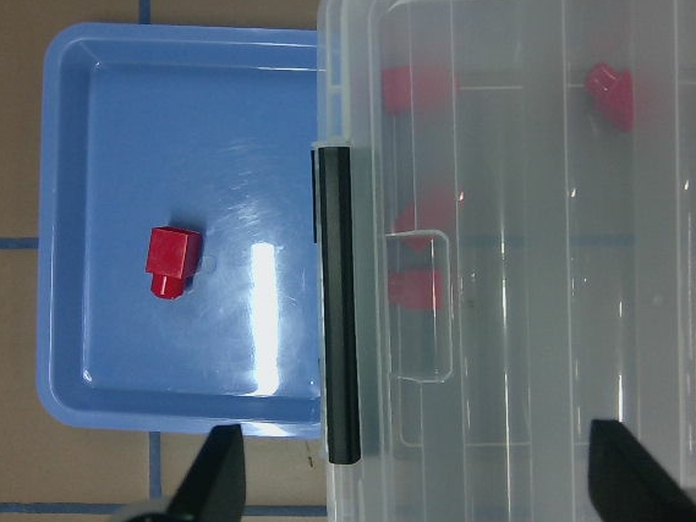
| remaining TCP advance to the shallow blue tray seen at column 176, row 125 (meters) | 0.338 |
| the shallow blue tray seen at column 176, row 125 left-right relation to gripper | left |
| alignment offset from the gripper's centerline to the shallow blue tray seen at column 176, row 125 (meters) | left: 0.179, up: 0.110 |
